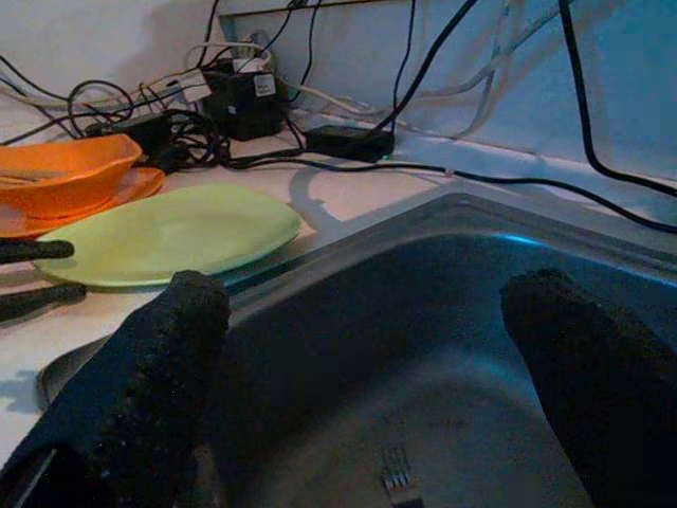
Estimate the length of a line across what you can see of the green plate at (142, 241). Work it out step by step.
Physical size ~ 23.4 cm
Endpoints: (35, 263), (294, 212)
Size in the image = sqrt((294 - 35)**2 + (263 - 212)**2) = 264 px
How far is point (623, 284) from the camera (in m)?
0.34
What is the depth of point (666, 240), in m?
0.36
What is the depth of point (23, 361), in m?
0.28
